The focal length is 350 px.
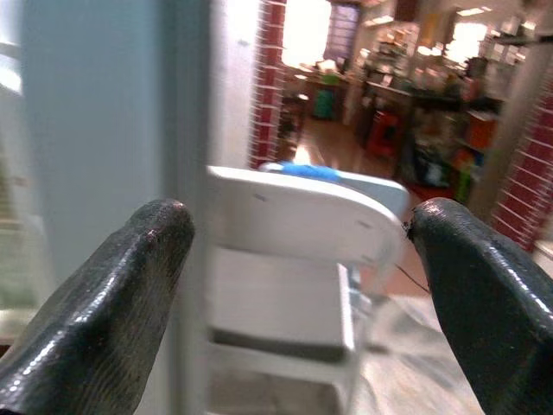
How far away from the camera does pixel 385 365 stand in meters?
1.073

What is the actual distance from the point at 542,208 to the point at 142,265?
4.314 feet

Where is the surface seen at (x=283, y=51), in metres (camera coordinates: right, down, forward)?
(0.023, -0.400, 0.889)

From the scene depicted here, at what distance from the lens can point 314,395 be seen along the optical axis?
35.88 inches

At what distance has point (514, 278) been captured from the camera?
6.2 cm

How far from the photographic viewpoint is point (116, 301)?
2.36 inches

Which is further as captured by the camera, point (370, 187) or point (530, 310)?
point (370, 187)

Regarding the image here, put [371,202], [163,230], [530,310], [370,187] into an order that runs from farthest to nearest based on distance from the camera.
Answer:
1. [370,187]
2. [371,202]
3. [163,230]
4. [530,310]

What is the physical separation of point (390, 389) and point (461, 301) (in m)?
1.089

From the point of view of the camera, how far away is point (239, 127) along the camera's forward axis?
94.3cm

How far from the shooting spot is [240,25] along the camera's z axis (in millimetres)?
853

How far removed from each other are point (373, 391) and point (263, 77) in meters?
0.931

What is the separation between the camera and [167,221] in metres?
0.084

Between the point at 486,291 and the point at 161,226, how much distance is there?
0.233 feet

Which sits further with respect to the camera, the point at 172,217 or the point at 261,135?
the point at 261,135

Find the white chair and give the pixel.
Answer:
[302, 258]

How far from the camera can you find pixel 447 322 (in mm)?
82

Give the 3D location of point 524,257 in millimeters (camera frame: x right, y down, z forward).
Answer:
(49, 10, 67)
